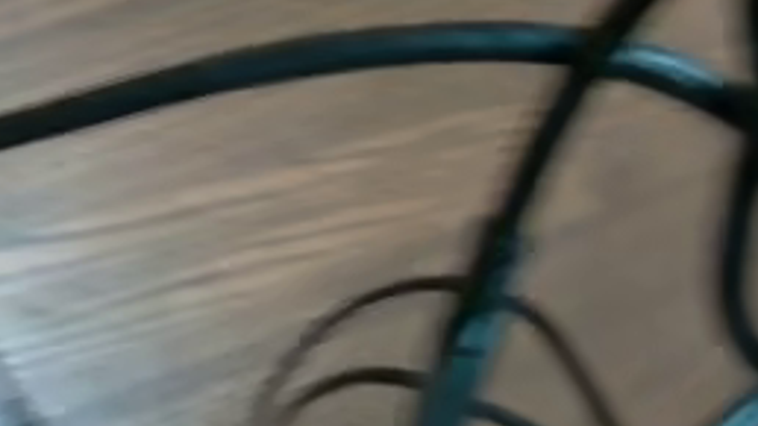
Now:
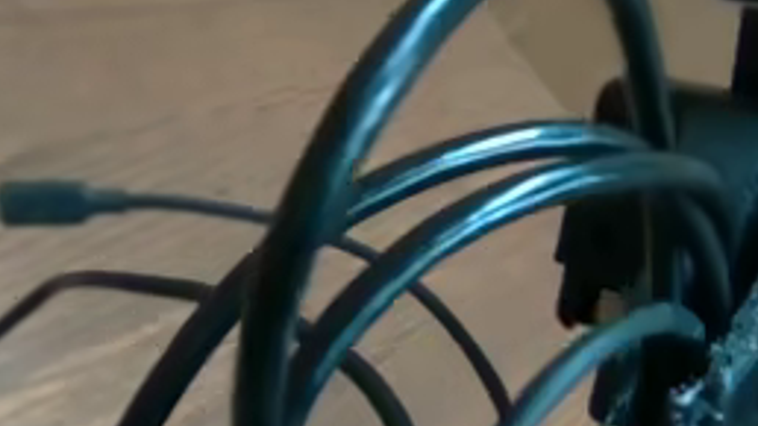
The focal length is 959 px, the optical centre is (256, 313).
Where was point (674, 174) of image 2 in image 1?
moved
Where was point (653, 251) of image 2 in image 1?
moved
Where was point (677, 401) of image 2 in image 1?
moved
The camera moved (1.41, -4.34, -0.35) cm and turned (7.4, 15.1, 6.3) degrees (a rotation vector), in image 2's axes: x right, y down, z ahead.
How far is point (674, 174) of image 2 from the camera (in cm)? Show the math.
Match in image 1: it moved, so can't triangulate
Depth by eye: about 12.1 cm
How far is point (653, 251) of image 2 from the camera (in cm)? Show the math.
Match in image 1: it moved, so can't triangulate
Depth by eye: about 13.7 cm
